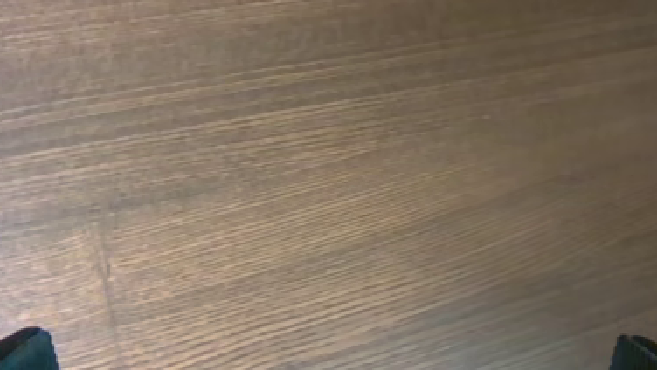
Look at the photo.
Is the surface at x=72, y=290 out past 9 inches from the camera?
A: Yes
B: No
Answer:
A: Yes
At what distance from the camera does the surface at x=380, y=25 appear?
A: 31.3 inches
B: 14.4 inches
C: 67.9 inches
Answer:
B: 14.4 inches
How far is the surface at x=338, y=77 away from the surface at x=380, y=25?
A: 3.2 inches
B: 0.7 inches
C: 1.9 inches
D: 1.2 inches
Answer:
C: 1.9 inches
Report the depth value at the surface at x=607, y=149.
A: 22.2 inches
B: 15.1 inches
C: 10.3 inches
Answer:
B: 15.1 inches
